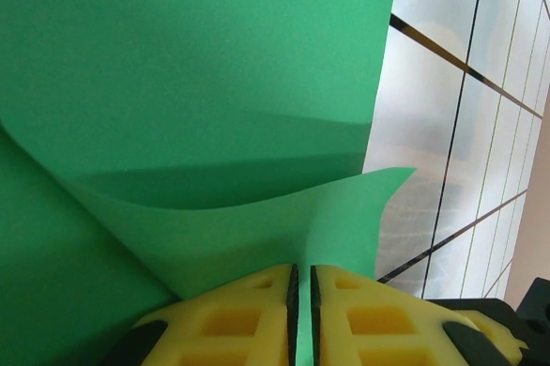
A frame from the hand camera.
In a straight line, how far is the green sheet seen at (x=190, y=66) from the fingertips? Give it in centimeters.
5.9
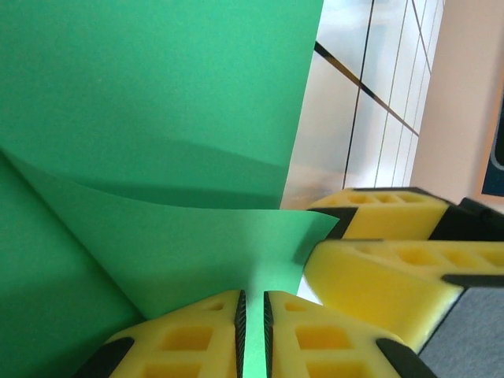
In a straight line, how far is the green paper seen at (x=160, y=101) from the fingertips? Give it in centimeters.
6.3
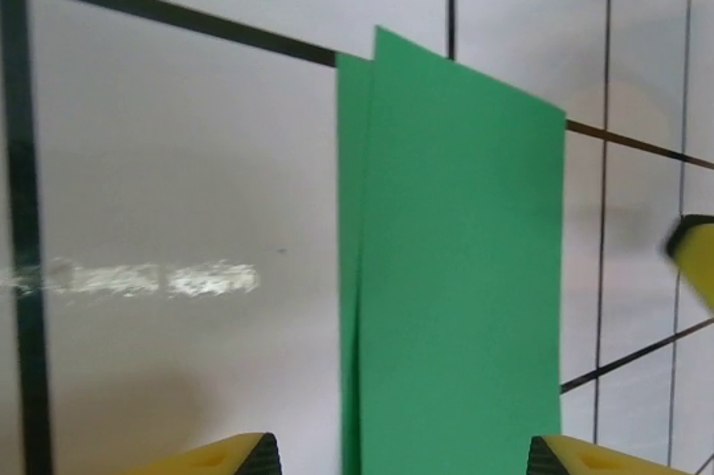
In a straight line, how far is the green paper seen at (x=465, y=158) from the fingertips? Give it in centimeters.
9.0
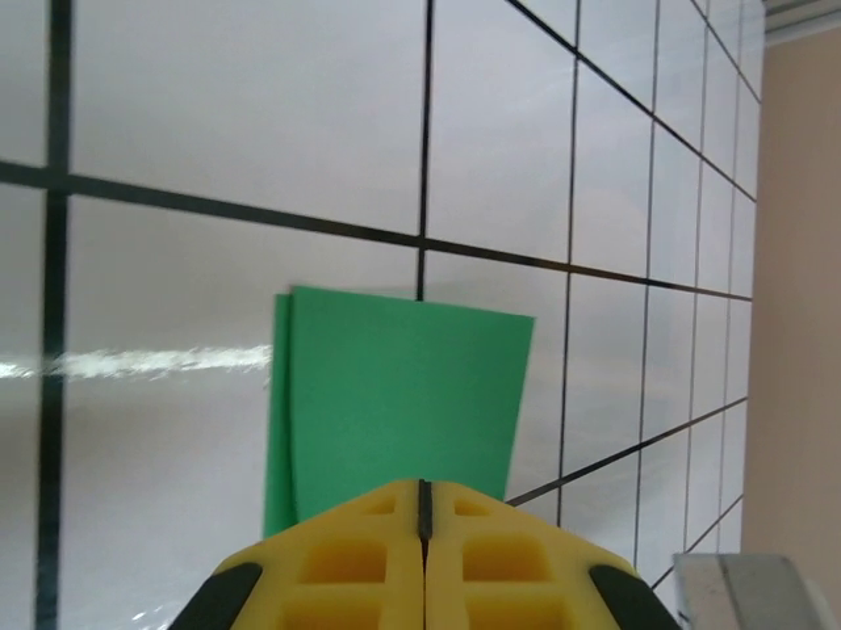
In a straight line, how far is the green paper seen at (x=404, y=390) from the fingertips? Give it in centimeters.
7.1
